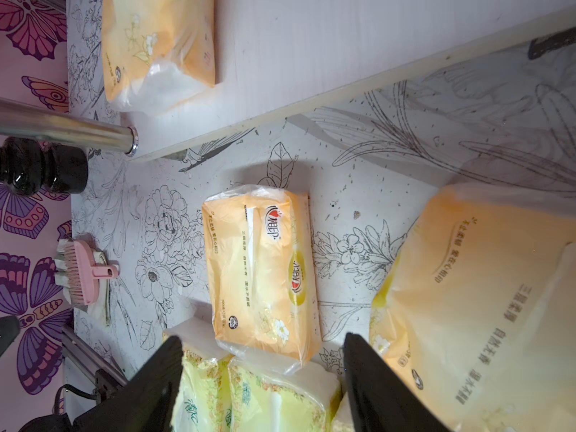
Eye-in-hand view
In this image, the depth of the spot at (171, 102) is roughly 18.7 cm.
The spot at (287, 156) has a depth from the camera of 22.9 cm.
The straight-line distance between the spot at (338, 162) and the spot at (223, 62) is 11.4 cm.
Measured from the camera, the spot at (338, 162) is 20.6 cm away.
